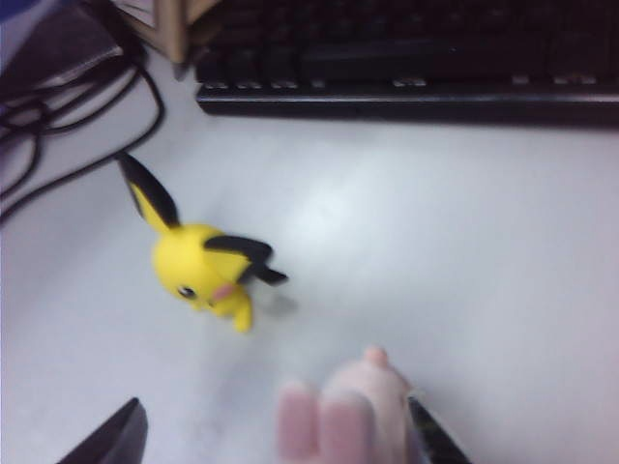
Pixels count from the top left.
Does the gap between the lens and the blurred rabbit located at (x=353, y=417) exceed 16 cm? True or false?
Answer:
false
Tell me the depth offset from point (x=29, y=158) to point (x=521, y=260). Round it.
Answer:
-13 cm.
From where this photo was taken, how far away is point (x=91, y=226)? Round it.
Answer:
About 24 cm from the camera.
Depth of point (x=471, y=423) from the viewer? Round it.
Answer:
Maybe 14 cm.
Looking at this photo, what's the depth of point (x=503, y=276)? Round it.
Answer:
17 cm, roughly.
